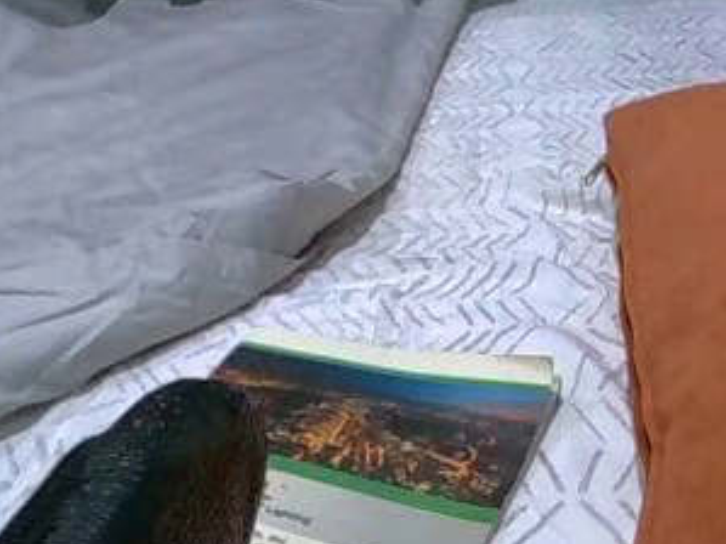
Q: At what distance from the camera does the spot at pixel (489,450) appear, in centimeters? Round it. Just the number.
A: 49
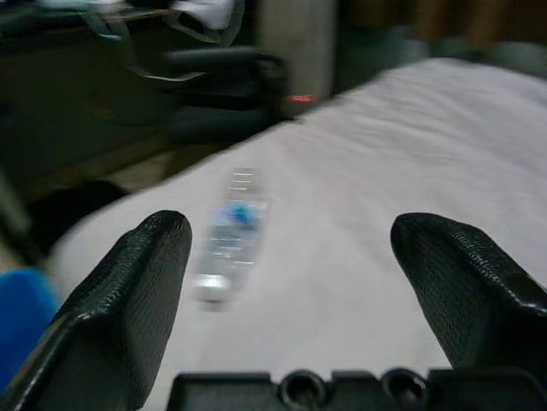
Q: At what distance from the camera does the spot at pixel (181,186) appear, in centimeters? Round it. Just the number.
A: 52
